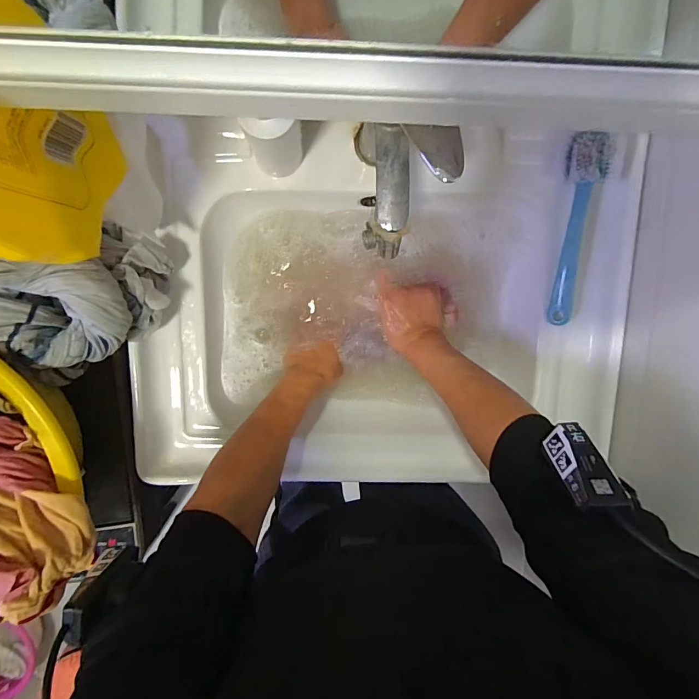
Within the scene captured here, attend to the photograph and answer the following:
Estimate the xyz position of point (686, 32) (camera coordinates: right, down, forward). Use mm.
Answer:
(338, -320, 428)

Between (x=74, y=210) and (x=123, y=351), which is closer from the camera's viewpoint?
(x=74, y=210)

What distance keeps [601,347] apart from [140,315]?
21.45 inches

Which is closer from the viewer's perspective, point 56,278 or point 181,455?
point 56,278

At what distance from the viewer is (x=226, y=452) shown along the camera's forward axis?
0.40 metres

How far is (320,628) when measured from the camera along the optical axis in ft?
1.33

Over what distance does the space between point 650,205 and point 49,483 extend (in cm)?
68.7

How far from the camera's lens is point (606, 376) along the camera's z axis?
1.671 feet

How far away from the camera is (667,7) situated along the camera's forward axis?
1.460ft

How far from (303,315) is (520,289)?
0.952 ft

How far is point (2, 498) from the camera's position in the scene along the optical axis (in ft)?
1.12

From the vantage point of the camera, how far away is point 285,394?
478 millimetres

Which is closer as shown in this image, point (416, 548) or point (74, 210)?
point (74, 210)

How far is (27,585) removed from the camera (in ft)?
1.10

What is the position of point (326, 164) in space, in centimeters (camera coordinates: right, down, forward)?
(-3.1, -22.9, 49.5)

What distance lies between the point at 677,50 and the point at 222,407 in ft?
2.13

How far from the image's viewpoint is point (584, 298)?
0.51 metres

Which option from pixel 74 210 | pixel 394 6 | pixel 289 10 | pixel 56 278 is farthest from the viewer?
pixel 394 6

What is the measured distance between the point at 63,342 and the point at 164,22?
382 mm

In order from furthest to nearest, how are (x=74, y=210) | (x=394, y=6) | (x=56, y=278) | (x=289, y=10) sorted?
(x=394, y=6) → (x=289, y=10) → (x=56, y=278) → (x=74, y=210)

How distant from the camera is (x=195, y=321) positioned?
0.50 metres

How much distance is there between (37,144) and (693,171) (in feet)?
1.90

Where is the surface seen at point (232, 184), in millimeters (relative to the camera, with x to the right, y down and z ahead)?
(-149, -208, 493)
